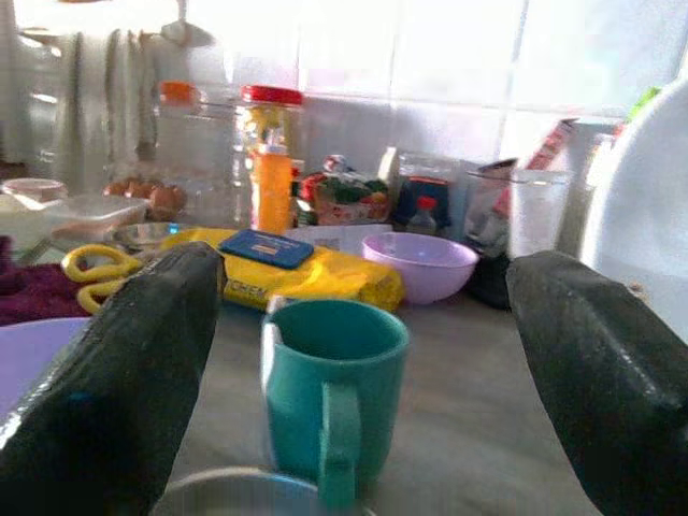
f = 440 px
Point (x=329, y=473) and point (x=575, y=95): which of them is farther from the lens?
The more distant is point (x=575, y=95).
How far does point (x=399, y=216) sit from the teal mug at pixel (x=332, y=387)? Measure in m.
About 0.450 m, straight-line.
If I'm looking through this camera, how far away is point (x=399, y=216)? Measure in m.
It's about 0.632 m away.
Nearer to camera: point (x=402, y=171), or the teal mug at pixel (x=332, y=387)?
Closer: the teal mug at pixel (x=332, y=387)
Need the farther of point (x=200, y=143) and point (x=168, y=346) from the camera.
point (x=200, y=143)
